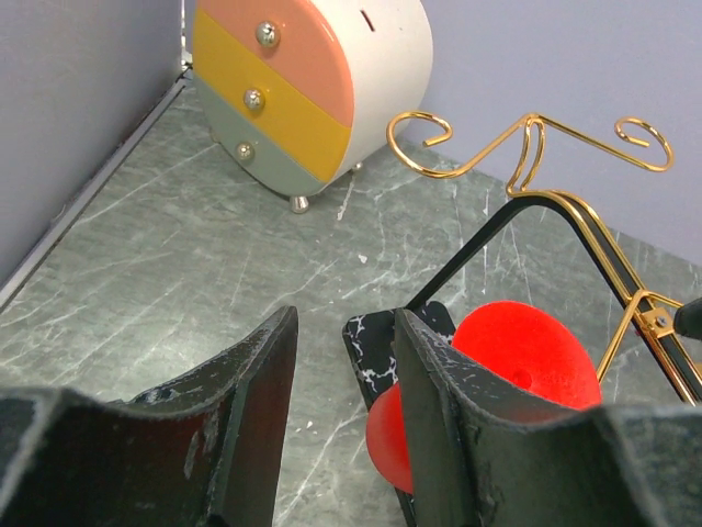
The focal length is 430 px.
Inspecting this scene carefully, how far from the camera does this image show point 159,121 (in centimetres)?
57.9

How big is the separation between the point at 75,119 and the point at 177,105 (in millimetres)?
168

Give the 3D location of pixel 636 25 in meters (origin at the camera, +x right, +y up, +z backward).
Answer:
(0.351, 0.294, -0.519)

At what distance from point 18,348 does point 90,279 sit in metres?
0.09

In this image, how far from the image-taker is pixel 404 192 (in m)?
0.65

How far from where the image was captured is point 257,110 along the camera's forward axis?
476 millimetres

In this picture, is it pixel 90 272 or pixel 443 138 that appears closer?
pixel 443 138

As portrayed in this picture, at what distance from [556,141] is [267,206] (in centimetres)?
46.4

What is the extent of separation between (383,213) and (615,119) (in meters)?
0.37

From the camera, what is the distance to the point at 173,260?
0.48 m

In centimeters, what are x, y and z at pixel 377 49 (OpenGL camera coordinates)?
(2.7, 21.1, -41.6)

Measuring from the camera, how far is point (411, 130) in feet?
2.34

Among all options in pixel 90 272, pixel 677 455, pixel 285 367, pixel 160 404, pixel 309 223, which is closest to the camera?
pixel 677 455

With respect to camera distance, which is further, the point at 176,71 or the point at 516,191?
the point at 176,71

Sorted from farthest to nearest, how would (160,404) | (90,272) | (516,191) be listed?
(90,272), (516,191), (160,404)

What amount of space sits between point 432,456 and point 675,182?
0.79 metres

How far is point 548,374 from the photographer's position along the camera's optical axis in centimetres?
20.0

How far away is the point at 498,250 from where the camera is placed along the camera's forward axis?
25.74 inches

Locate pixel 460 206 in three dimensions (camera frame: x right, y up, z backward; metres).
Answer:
(0.174, 0.094, -0.678)

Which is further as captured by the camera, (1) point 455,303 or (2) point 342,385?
(1) point 455,303

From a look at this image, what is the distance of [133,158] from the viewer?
53.5 cm

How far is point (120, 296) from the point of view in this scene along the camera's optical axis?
44.0 centimetres

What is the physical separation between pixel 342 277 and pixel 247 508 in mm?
453
